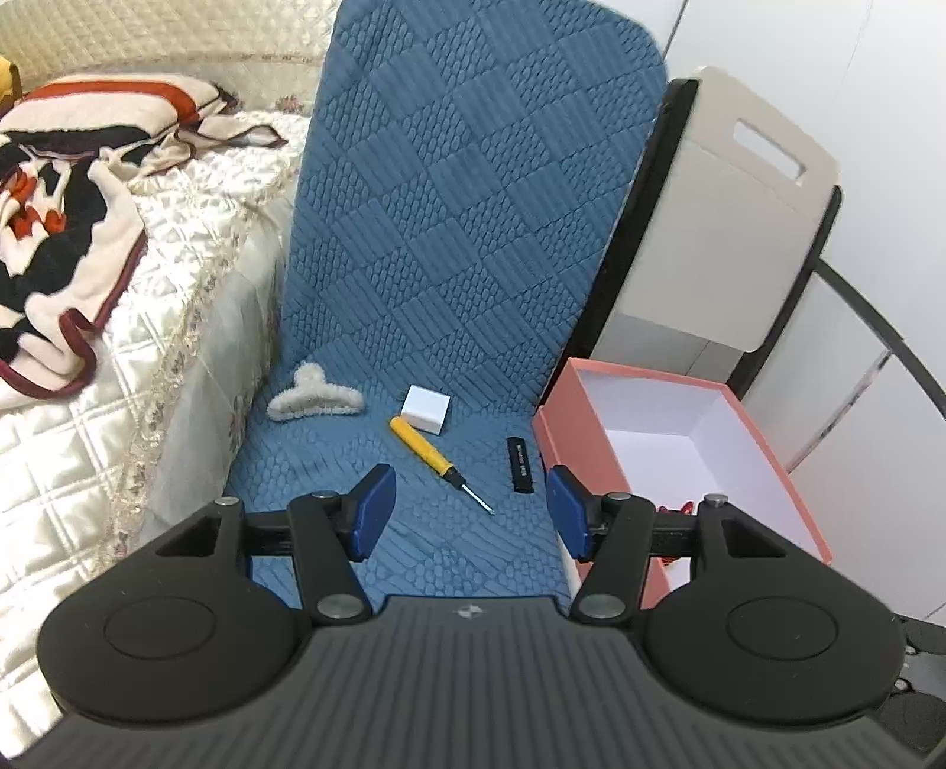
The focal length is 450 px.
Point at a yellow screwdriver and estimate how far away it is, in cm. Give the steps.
Location: (437, 458)
Opposite edges: (391, 419), (493, 514)
Apparent size = sqrt((493 - 391)**2 + (514 - 419)**2) = 139 px
Actual size ~ 16.1 cm
Depth = focal length * actual size / apparent size = 450 * 16.1 / 139 = 52.1 cm
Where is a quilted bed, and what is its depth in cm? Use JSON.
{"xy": [116, 330], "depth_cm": 28.0}
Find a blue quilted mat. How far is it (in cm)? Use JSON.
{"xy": [449, 330], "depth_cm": 53.7}
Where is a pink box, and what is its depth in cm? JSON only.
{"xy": [597, 461], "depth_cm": 44.3}
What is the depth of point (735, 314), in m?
0.556
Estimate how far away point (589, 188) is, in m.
0.446
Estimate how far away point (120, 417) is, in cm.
24.3
